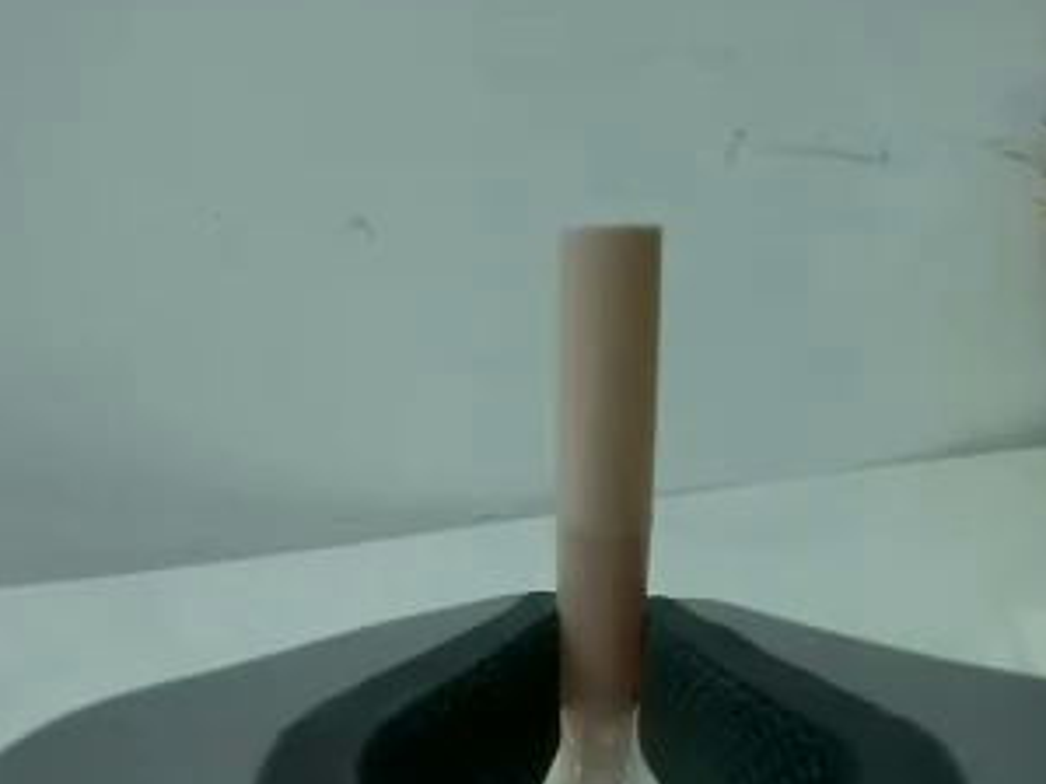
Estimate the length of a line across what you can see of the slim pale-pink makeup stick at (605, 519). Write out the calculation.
Actual size ~ 1.7 cm
Edges: (556, 518), (647, 520)
Size in the image = sqrt((647 - 556)**2 + (520 - 518)**2) = 91 px
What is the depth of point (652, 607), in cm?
9.9
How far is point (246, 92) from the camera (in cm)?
18.0
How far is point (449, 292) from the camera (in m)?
0.209
